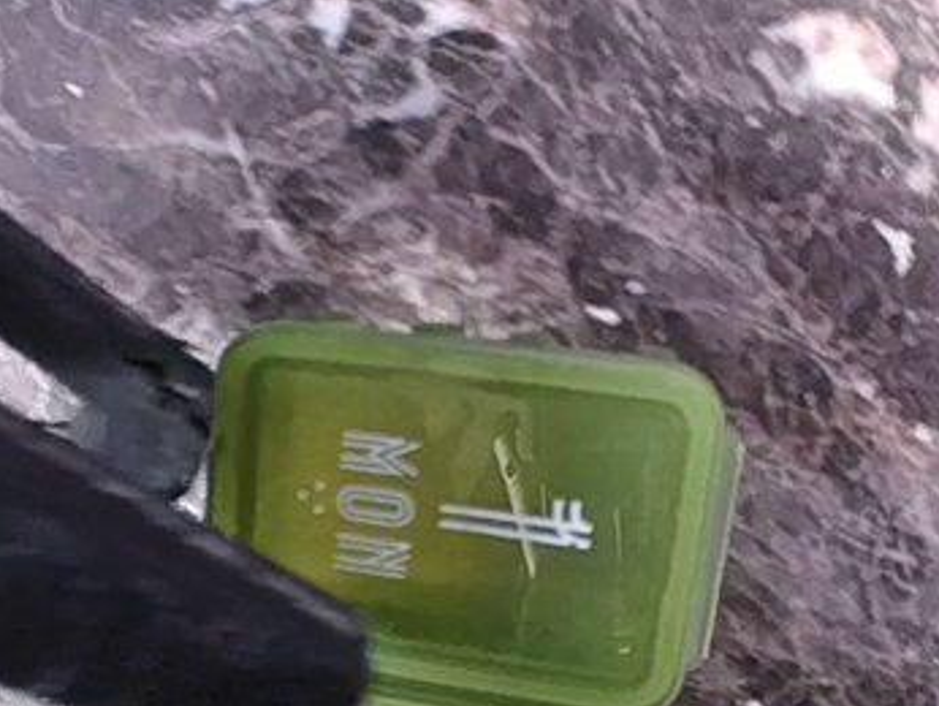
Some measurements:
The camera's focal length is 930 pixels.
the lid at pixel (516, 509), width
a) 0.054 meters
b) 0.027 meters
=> b
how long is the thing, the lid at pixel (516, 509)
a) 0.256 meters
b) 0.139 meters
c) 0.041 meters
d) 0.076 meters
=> c
